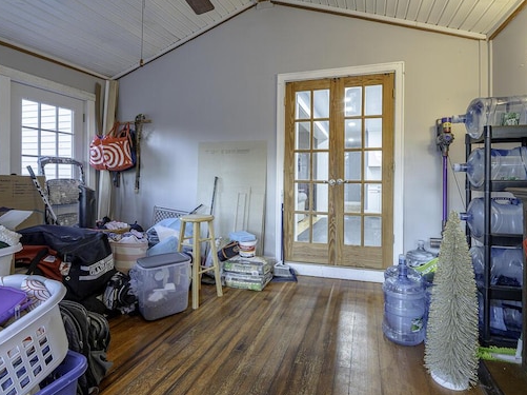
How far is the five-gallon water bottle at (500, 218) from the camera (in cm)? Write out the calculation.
Opposite edges: (460, 218), (523, 218)
True size ≈ 38.6 cm
Size in the image = 523 − 460 = 63 px
Focal length ≈ 280 px
Depth = focal length × true size ÷ size in the image = 280 × 38.6 ÷ 63 = 171.6 cm
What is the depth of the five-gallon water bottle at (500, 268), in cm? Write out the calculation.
Opposite edges: (473, 265), (523, 265)
True size ≈ 31.7 cm
Size in the image = 523 − 473 = 50 px
Depth = focal length × true size ÷ size in the image = 280 × 31.7 ÷ 50 = 177.5 cm
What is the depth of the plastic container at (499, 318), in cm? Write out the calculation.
Opposite edges: (478, 292), (516, 338)
True size ≈ 37.3 cm
Size in the image = √((516 − 478)² + (338 − 292)²) = 60 px
Depth = focal length × true size ÷ size in the image = 280 × 37.3 ÷ 60 = 174.1 cm
